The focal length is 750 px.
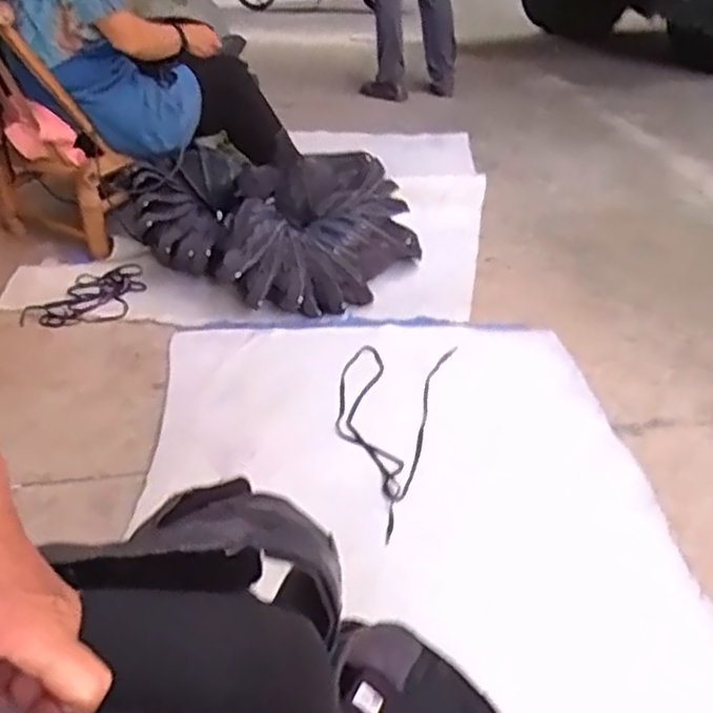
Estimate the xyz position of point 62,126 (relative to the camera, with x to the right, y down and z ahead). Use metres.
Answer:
(-0.664, -0.519, 1.685)

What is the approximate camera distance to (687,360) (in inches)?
59.11

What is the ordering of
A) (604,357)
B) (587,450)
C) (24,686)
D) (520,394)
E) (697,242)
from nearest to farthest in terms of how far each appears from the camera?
(24,686) → (587,450) → (520,394) → (604,357) → (697,242)

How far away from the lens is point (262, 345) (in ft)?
4.982

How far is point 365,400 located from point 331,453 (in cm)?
15.0

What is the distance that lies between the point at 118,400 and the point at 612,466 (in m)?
0.869

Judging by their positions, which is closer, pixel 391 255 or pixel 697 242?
pixel 391 255

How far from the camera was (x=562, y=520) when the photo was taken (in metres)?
1.071

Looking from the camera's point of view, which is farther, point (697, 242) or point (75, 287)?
point (697, 242)

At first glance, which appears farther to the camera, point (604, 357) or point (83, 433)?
point (604, 357)

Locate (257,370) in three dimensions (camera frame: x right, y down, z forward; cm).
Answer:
(-19.5, 2.8, 146.0)

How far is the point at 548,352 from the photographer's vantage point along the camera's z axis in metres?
1.472

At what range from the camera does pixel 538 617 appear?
0.959 m

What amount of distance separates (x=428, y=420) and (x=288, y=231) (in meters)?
0.543

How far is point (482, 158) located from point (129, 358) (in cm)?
154.2

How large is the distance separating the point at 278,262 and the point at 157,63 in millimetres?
620

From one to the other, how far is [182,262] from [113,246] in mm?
189

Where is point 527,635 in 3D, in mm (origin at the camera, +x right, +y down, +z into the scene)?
(216, 353, 942)

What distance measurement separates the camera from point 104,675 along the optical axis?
342 millimetres

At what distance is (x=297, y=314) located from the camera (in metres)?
1.560

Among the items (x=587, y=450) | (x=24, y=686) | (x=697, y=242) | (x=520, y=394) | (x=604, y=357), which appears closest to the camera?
(x=24, y=686)

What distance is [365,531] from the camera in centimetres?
108.0

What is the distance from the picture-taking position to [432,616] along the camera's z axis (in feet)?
3.190
